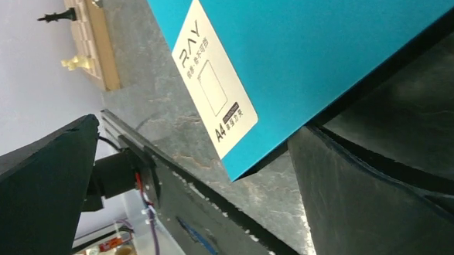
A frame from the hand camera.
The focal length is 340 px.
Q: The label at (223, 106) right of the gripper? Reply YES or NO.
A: YES
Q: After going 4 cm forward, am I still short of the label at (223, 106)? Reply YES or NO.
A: NO
